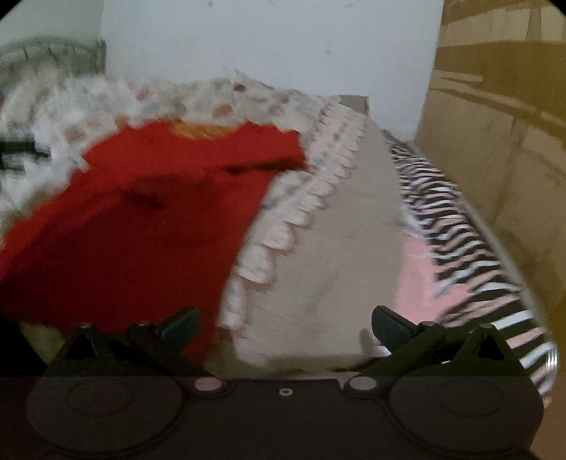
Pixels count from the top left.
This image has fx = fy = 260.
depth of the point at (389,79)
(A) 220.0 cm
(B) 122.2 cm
(B) 122.2 cm
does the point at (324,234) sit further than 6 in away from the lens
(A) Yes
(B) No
(A) Yes
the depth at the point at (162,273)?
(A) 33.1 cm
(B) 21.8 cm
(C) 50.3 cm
(B) 21.8 cm
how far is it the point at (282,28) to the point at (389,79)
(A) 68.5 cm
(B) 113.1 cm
(A) 68.5 cm
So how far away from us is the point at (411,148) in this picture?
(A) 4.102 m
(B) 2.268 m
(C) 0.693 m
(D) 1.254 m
(D) 1.254 m
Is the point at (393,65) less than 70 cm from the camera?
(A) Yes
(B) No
(B) No
